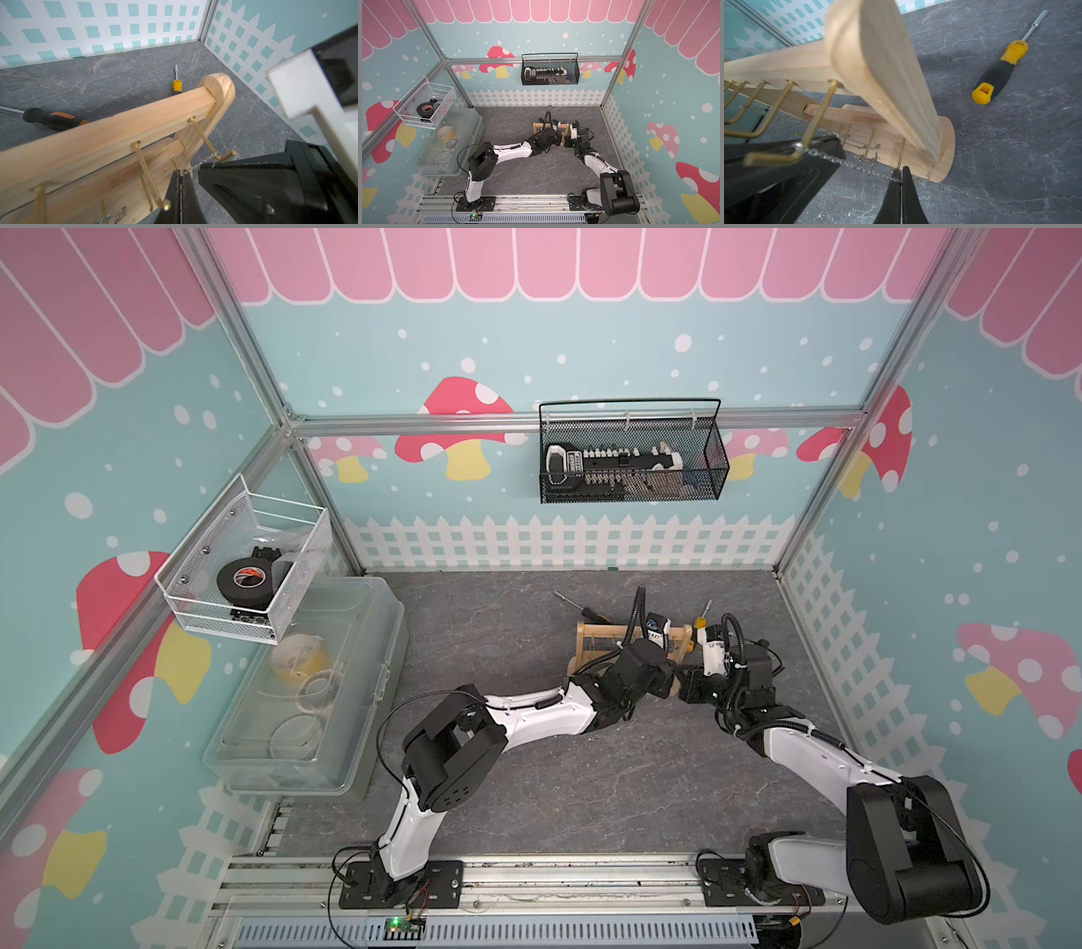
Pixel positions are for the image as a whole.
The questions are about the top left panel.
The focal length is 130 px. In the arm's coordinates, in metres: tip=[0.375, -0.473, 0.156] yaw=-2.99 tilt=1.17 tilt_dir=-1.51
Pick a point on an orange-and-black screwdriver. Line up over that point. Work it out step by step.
Orange-and-black screwdriver: at (52, 120)
Where the gripper would land: (163, 200)
Gap right in the picture ≈ -0.195 m
Gap up in the picture ≈ 0.097 m
Picture right, in the arm's axes = (cos(yaw), sin(yaw)) = (cos(-2.99), sin(-2.99)) = (-0.989, -0.151)
Picture up, in the arm's axes = (-sin(yaw), cos(yaw)) = (0.151, -0.989)
Move = gap right × picture right + gap up × picture up = -0.195 × (-0.989, -0.151) + 0.097 × (0.151, -0.989) = (0.208, -0.066) m
Goal = tip + move = (0.375, -0.473) + (0.208, -0.066) = (0.583, -0.539) m
Distance to move = √(0.208² + (-0.066)²) = 0.218 m
Lined up before moving (within 0.02 m)? 0.218 ≥ 0.02, so no
